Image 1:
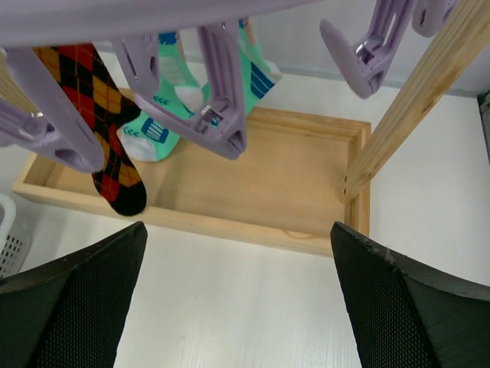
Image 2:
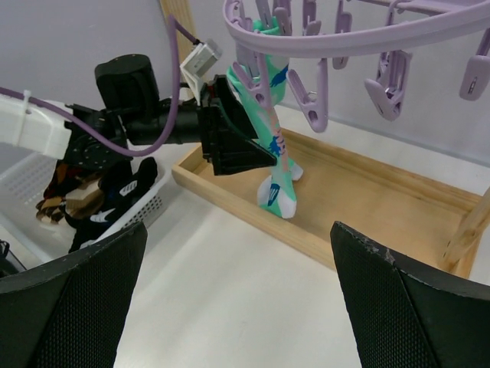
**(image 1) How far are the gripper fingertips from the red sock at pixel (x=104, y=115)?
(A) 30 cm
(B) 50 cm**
(A)

